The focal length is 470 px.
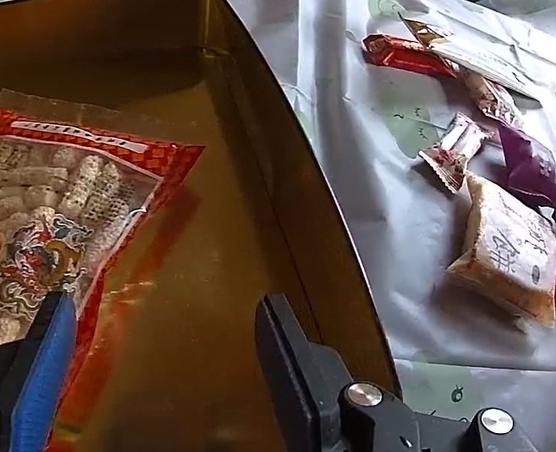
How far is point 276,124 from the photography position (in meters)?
0.222

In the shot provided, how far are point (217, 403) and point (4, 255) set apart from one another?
10.8 cm

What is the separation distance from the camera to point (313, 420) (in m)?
0.080

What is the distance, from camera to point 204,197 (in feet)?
0.769

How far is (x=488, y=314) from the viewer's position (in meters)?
0.227

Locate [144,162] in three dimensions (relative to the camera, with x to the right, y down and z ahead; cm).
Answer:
(-6.2, -3.0, 21.1)

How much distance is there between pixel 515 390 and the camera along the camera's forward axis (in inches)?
8.13

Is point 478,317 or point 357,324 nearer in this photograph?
point 357,324

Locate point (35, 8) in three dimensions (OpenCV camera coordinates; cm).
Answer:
(-14.6, -13.6, 23.9)

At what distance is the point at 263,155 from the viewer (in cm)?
24.4

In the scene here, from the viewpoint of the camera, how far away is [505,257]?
22.2 cm

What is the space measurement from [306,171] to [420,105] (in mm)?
162

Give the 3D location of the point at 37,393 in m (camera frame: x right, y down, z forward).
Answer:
(-0.046, 0.035, 0.080)

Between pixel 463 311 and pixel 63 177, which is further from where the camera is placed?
pixel 463 311

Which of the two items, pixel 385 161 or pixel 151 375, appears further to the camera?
pixel 385 161

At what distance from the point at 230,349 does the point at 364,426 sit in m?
0.121

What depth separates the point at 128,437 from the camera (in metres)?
0.163

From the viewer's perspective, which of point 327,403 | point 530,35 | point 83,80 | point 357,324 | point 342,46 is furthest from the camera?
point 530,35

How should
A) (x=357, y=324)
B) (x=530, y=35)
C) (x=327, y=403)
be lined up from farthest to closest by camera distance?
1. (x=530, y=35)
2. (x=357, y=324)
3. (x=327, y=403)

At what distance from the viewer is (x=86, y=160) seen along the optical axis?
0.206 meters

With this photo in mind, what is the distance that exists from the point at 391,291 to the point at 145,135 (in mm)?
155

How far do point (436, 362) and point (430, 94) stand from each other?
20.3cm
